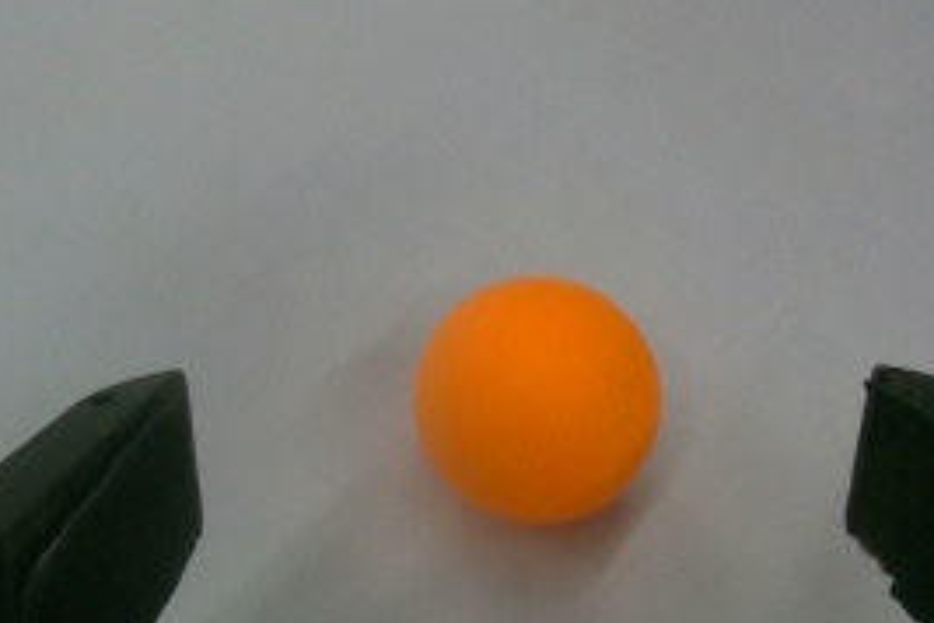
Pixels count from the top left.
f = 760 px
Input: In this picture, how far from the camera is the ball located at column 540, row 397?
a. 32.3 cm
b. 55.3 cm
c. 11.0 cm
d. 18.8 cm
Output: c
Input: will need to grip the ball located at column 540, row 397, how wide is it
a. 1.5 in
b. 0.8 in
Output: a
